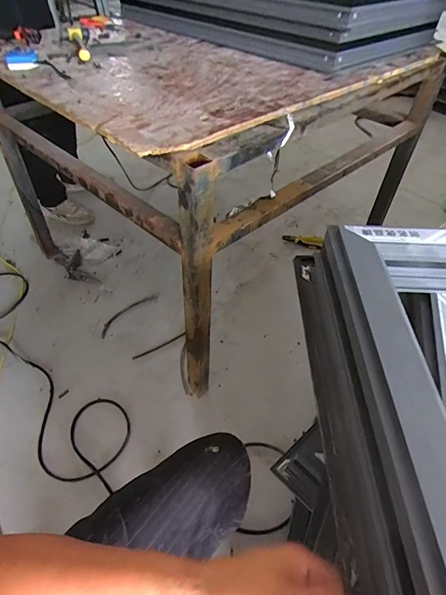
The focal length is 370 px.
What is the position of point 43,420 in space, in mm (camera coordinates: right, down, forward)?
(-517, 355, 1022)

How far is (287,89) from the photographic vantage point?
83.5 cm

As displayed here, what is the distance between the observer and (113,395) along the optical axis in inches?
43.76

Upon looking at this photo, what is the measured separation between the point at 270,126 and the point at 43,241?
1079mm

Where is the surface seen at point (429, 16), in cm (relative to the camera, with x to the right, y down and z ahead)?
(53.4, -72.4, 105.8)

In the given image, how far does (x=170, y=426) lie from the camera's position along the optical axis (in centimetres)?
106.3

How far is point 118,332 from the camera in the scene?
4.213 feet

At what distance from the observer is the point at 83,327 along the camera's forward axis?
49.90 inches

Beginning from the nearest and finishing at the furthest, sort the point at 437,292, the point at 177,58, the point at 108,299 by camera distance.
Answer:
the point at 437,292
the point at 177,58
the point at 108,299

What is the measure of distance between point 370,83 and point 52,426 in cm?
117.7

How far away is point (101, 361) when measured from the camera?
1.182 meters

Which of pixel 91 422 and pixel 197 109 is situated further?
pixel 91 422

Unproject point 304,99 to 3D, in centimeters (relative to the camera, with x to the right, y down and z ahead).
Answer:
(16.6, -40.1, 80.7)

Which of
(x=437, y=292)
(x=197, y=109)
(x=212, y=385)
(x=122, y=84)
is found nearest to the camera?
(x=437, y=292)

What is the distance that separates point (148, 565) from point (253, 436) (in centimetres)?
83.5

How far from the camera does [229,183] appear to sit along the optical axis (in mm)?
2091

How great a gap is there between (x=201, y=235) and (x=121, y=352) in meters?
0.652

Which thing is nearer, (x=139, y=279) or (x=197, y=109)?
(x=197, y=109)

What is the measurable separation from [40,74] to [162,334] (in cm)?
78.3

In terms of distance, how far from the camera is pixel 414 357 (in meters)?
0.295

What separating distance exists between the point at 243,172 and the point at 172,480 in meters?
1.836

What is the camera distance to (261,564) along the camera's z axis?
0.250 meters

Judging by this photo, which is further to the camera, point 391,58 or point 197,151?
point 391,58
